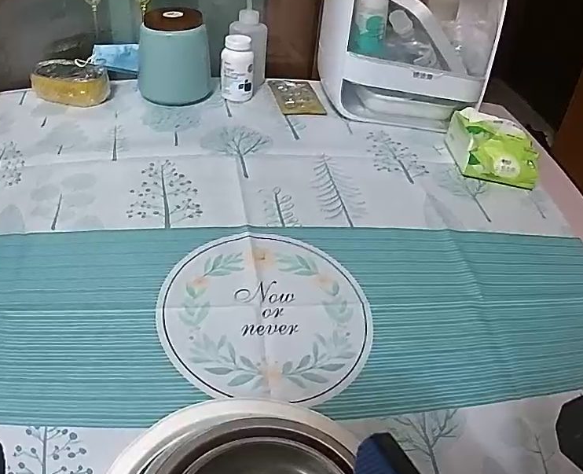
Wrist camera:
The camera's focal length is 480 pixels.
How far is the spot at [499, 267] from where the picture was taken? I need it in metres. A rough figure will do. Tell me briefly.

About 0.55 m from the camera.

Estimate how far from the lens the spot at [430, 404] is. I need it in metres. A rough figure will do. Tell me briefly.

Somewhere near 0.40 m.

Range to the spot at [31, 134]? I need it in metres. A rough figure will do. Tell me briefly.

About 0.61 m from the camera.

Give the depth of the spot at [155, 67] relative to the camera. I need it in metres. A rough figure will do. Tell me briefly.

Looks like 0.66 m.

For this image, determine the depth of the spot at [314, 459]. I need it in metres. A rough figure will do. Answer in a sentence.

I'd say 0.26 m.

